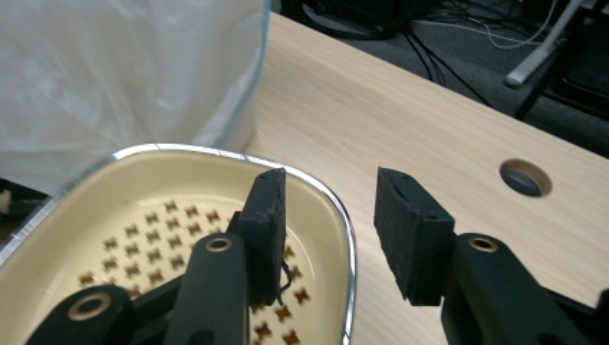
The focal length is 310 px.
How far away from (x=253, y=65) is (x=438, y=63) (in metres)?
1.520

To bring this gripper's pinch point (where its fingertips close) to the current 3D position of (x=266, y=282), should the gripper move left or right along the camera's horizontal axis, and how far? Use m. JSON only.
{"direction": "left", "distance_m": 0.018}

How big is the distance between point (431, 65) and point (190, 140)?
1.541 m

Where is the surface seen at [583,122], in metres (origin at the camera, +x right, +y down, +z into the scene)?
(1.147, -0.202, 1.270)

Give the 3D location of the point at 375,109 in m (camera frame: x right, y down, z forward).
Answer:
(0.086, -0.075, 0.377)

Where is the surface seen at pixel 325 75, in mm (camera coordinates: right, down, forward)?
(29, -130, 420)

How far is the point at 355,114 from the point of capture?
0.372 meters

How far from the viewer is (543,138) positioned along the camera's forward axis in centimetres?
35.1

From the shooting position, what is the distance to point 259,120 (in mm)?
364

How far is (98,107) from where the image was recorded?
0.170 m

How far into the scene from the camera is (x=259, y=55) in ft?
0.769

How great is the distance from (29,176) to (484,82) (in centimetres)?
163.9

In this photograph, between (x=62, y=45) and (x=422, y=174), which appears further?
(x=422, y=174)

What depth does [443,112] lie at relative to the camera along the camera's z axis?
1.236 ft

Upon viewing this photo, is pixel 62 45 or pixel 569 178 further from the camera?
pixel 569 178

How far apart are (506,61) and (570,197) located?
1548 millimetres

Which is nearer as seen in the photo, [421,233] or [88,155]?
[421,233]

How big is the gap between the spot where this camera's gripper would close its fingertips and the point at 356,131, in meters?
0.253

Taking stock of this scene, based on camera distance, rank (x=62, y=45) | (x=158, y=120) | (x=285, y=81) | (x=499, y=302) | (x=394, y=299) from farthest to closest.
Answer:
(x=285, y=81)
(x=394, y=299)
(x=158, y=120)
(x=62, y=45)
(x=499, y=302)

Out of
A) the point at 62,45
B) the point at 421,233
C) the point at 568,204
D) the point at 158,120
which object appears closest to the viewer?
the point at 421,233

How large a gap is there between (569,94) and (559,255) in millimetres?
798

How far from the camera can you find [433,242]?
74 millimetres

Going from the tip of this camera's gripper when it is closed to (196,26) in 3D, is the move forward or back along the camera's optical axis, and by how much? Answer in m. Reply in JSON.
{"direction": "forward", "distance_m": 0.060}

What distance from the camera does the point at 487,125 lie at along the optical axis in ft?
1.192

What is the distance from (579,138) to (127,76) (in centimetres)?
157.6

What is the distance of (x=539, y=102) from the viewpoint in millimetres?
1345

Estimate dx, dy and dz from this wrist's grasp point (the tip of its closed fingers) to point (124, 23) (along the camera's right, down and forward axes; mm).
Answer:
(-96, -78, 37)
